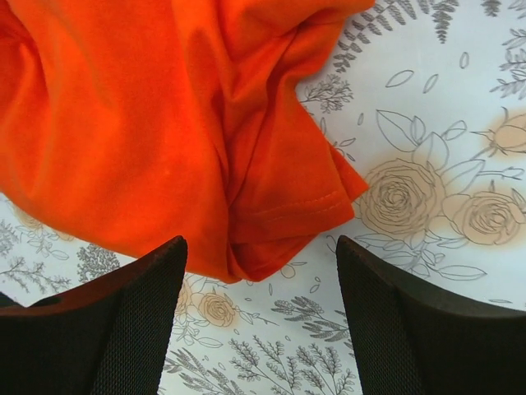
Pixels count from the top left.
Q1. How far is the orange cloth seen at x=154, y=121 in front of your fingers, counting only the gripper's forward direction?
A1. 1.8 inches in the pointing direction.

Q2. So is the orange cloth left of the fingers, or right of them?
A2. left

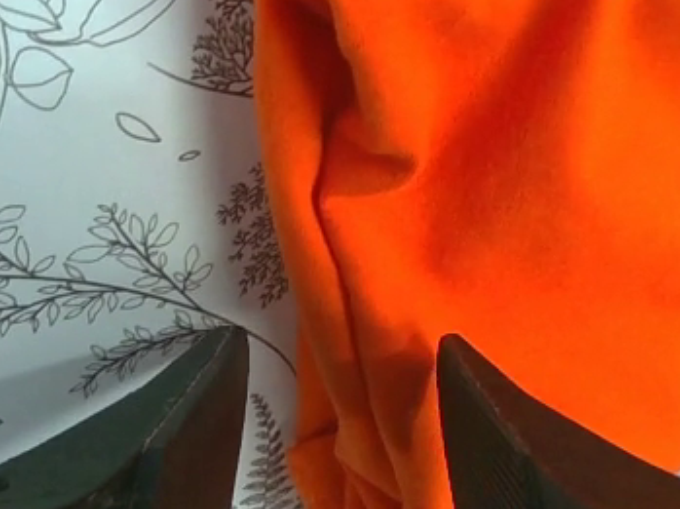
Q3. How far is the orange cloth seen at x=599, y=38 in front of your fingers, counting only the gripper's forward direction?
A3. 1.1 inches in the pointing direction.

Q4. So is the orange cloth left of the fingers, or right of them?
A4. right

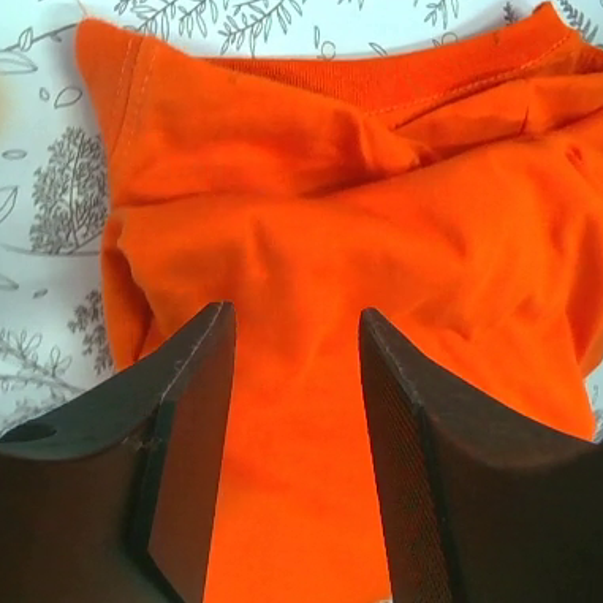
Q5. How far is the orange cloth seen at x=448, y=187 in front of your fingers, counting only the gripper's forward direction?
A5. 2.6 inches in the pointing direction.

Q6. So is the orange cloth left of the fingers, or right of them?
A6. right

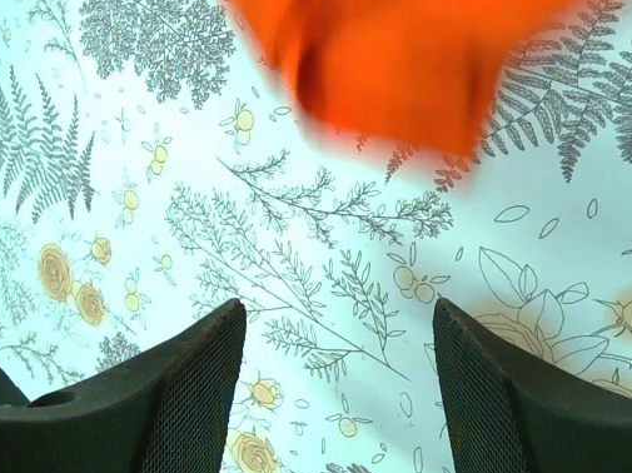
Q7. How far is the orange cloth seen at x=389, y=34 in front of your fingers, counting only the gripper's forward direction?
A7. 4.0 inches in the pointing direction.

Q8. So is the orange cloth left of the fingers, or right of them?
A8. right

